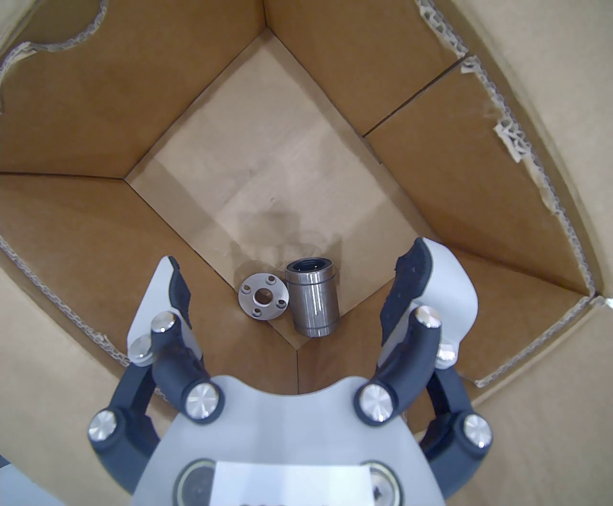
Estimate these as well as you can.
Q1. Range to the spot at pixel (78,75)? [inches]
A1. Roughly 4.8 in

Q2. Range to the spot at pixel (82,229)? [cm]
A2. Roughly 15.8 cm

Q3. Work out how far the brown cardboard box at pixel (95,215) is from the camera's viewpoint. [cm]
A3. Roughly 17.6 cm

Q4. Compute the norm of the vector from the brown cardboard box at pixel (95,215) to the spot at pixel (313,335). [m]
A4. Roughly 0.217 m

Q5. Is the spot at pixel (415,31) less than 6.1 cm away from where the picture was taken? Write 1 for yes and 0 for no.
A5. 0

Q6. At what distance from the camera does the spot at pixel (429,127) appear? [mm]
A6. Roughly 140 mm

